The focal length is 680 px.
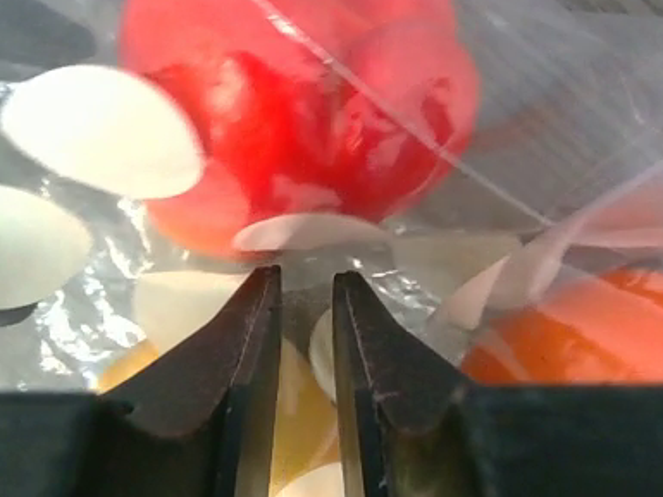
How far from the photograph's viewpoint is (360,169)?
108 millimetres

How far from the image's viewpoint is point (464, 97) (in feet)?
0.357

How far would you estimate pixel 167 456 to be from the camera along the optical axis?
0.151ft

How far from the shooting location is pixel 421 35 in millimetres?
106

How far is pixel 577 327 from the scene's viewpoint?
0.131m

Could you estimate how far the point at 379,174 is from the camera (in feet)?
0.360

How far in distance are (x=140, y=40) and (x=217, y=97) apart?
0.056 feet

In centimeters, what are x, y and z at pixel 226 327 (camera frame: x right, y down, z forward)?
(-1.7, 1.2, 10.7)

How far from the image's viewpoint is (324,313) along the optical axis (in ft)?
0.489

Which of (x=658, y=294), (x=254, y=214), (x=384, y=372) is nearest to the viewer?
(x=384, y=372)

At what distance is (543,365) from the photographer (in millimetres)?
130

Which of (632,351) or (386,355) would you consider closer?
(386,355)

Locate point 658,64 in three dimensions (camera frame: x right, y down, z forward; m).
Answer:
(0.068, -0.038, 0.138)

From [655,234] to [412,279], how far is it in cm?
5.4

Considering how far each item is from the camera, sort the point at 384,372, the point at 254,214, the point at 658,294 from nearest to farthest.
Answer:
the point at 384,372, the point at 254,214, the point at 658,294

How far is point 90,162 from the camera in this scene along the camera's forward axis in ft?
0.343

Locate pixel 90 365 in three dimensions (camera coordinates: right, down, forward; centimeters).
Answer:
(-7.4, 3.6, 20.9)

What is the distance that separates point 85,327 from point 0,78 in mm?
76

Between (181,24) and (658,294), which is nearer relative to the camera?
(181,24)

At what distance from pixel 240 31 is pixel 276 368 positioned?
65mm

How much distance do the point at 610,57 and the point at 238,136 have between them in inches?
3.33

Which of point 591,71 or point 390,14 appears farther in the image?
point 591,71
